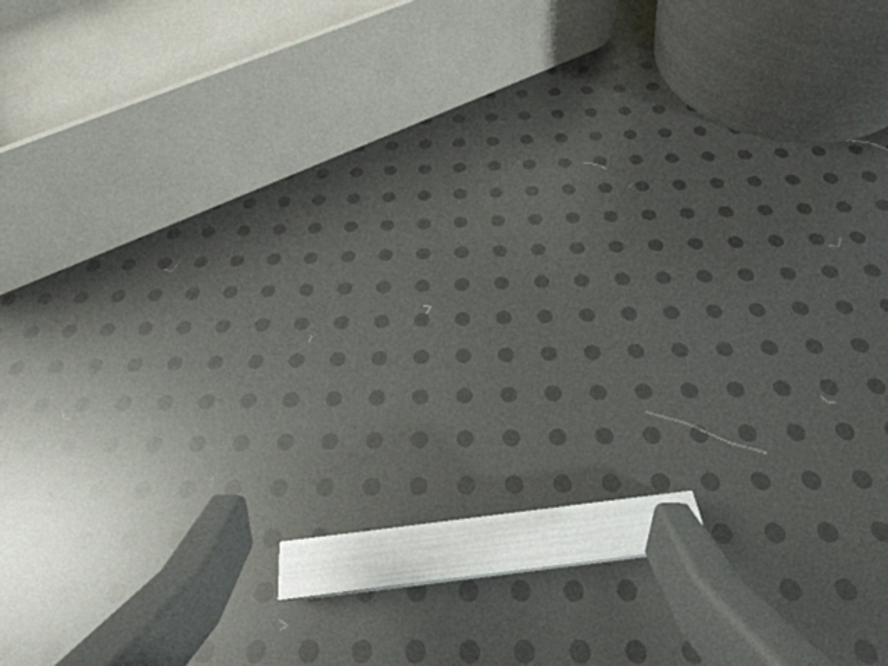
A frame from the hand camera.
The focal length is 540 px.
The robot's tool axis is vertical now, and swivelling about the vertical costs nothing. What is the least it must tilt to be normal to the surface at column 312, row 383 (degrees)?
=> approximately 0°
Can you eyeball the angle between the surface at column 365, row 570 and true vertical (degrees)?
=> approximately 90°
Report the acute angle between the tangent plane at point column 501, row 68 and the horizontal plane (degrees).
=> approximately 90°
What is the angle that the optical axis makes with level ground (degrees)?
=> approximately 62°
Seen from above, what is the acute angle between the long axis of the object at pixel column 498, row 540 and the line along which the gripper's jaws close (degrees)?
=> approximately 7°
